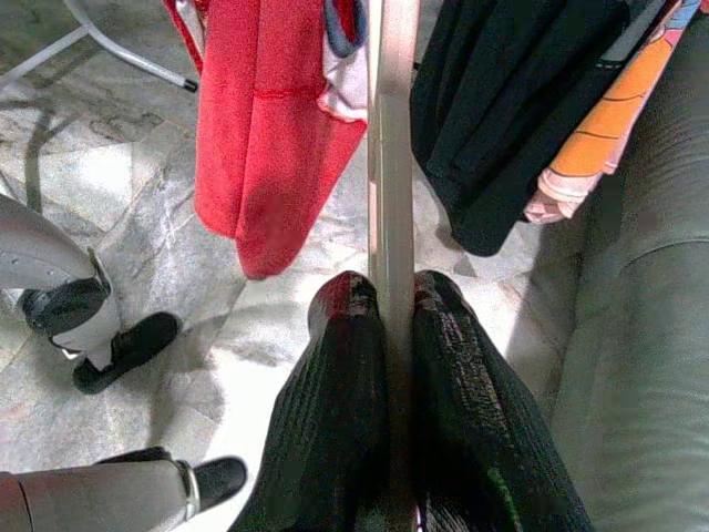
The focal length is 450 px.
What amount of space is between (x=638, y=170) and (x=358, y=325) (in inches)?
31.50

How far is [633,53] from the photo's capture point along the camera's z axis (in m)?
0.503

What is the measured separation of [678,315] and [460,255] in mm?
491

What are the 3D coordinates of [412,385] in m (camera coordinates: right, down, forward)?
(0.009, 0.020, 0.071)

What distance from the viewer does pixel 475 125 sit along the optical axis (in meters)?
0.721

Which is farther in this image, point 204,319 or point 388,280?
point 204,319

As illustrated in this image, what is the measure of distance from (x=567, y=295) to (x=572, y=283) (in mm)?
36

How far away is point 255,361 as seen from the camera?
32.39 inches

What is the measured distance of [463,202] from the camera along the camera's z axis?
82.4cm

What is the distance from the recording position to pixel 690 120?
26.53 inches

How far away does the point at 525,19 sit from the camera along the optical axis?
0.581 metres

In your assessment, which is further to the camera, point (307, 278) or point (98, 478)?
point (307, 278)

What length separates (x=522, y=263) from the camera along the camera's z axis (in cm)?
100.7

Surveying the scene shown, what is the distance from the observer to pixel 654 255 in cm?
60.4

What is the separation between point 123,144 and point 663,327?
41.39 inches

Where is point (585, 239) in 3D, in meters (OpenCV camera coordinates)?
(0.537, -0.052, 1.027)

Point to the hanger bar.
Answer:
[391, 166]
